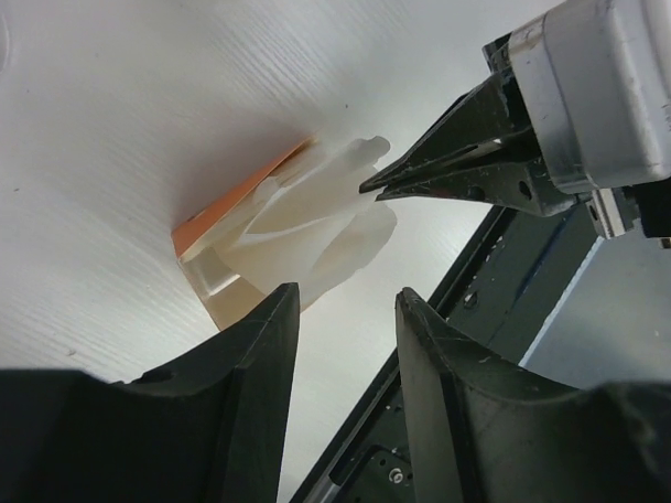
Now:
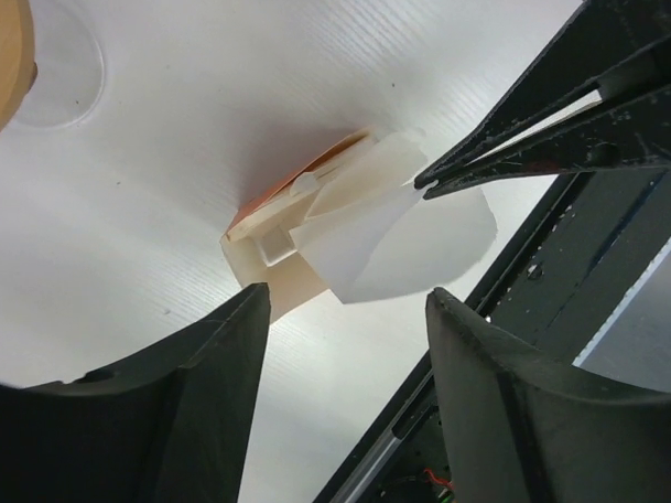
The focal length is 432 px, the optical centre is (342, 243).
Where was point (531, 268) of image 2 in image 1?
[467, 297]
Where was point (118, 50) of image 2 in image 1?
[30, 27]
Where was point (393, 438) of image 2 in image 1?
[332, 485]
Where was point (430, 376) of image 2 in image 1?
[371, 409]
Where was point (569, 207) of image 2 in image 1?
[499, 239]
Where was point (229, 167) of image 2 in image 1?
[164, 179]
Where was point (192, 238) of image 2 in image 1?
[111, 261]
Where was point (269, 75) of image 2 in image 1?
[216, 81]
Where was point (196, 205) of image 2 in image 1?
[120, 222]
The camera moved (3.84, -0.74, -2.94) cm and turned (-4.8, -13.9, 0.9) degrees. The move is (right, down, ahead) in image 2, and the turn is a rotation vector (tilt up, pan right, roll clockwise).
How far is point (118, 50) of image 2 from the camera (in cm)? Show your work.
Match in image 1: (30, 27)
Lens distortion: small
Corrected for the turn = (30, 27) rotated by (4.8, 13.9, -0.9) degrees = (156, 16)
Disparity in x = 156 - 118 = 38 px
Pixels from centre = 156 - 342 = -186 px
Depth = (focal length * move right - pixels from centre * move ahead) / disparity = (432 * 3.84 - (-186) * (-2.94)) / 38 = (1658.88 - 546.84) / 38 = 1112.04 / 38 = 29.3 cm
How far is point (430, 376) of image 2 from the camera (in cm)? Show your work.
Match in image 1: (371, 409)
Lens distortion: small
Corrected for the turn = (371, 409) rotated by (4.8, 13.9, -0.9) degrees = (480, 374)
Disparity in x = 480 - 430 = 50 px
Pixels from centre = 480 - 342 = 138 px
Depth = (focal length * move right - pixels from centre * move ahead) / disparity = (432 * 3.84 - 138 * (-2.94)) / 50 = (1658.88 - (-405.72)) / 50 = 2064.6 / 50 = 41.3 cm
